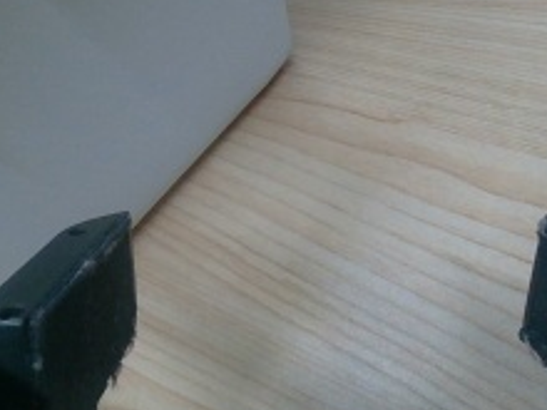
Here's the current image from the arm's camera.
Is the box wall at column 1, row 75 farther from the camera than the point at column 376, row 229, or is it the other way around? -> point at column 376, row 229
From this vantage point, how far off is the point at column 98, row 28 (millimetres)? Number only. -> 138
Judging from the image, how far is the box wall at column 1, row 75 from the point at column 376, row 229 (millimetres)? Number only. -> 105
camera to the point at column 11, row 6 longer than camera to the point at column 446, row 192? (yes/no) -> No
Work out whether the point at column 185, row 132 or the point at column 63, row 145 is the more distant one. -> point at column 185, row 132
